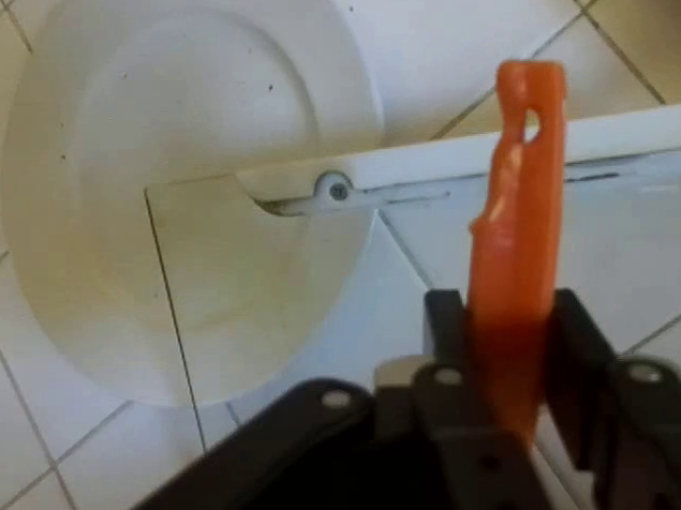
Query: I need to know which of point (556, 141) and point (667, 123) is farther from the camera. Reply in plain English.
Result: The farther one is point (667, 123).
Query: I need to know which of point (222, 290) and point (622, 479) is farther from the camera. Reply in plain English.
Result: The farther one is point (222, 290).
Query: I need to know which of point (184, 208) and point (570, 400) is farther from the camera. Reply in plain English.
Result: The farther one is point (184, 208).
